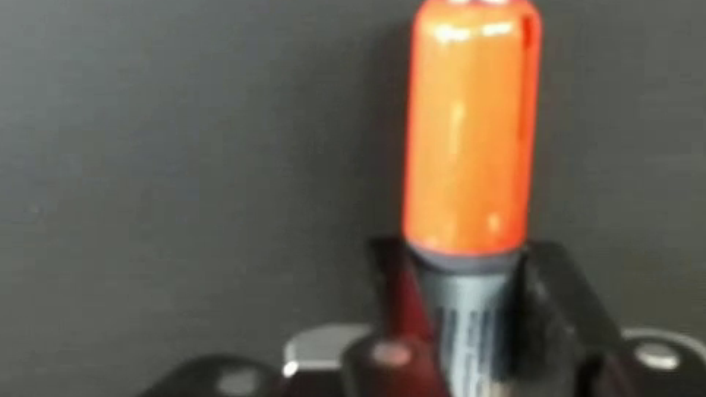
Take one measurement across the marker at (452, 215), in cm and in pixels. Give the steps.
True span ≈ 1.8 cm
Endpoints: (402, 212), (527, 221)
Span in pixels = √((527 − 402)² + (221 − 212)²) = 125 px
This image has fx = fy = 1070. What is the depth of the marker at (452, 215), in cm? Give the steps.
Distance = focal length × true span / span in pixels = 1070 × 1.8 / 125 = 15.4 cm
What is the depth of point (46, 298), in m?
0.188
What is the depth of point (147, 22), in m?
0.171
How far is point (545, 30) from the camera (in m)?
0.174
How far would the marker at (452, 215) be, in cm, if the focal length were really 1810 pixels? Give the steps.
Distance = focal length × true span / span in pixels = 1810 × 1.8 / 125 = 26.1 cm
